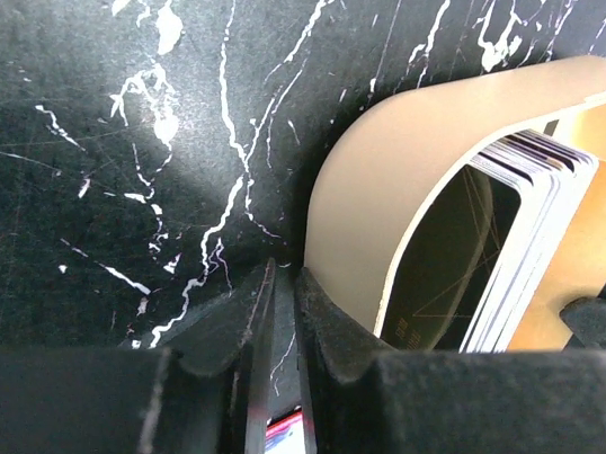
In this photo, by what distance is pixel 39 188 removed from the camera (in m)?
0.094

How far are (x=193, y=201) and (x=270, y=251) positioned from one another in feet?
0.128

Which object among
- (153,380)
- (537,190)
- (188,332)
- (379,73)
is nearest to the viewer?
(153,380)

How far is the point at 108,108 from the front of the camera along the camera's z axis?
9.4 centimetres

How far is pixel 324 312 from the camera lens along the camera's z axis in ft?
0.327

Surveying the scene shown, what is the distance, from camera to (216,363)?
7.0cm

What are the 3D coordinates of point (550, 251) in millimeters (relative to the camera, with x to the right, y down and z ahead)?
(73, 7, 132)

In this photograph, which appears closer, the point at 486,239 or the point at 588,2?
the point at 486,239

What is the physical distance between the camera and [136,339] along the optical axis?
0.437 feet

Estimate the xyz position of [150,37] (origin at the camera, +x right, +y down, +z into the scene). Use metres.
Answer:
(-0.033, -0.040, 0.092)

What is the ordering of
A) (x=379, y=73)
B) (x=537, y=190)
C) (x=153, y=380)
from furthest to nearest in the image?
(x=379, y=73)
(x=537, y=190)
(x=153, y=380)

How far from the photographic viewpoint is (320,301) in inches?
4.25

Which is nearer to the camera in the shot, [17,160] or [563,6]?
[17,160]

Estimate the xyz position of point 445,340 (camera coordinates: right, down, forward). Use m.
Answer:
(0.045, 0.036, 0.141)

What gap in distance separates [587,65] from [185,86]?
0.169 meters

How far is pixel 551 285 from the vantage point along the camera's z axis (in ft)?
0.506

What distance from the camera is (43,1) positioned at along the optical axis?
0.078 meters

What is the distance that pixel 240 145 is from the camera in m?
0.121

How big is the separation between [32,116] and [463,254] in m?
0.113

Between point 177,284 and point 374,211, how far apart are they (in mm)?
62

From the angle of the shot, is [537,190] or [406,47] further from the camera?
[406,47]

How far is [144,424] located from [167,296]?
0.099 metres
